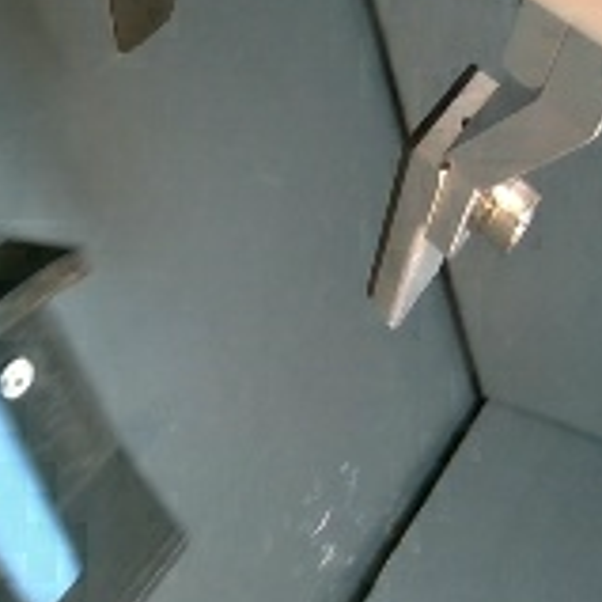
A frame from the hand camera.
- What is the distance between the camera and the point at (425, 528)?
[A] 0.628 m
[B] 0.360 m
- B
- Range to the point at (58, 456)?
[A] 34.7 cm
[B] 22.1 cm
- B
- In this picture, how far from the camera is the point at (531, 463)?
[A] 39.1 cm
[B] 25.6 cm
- A
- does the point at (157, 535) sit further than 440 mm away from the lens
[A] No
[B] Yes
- A
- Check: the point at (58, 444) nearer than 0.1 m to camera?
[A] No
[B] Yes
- A
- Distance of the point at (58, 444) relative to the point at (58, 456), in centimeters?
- 0.3 cm
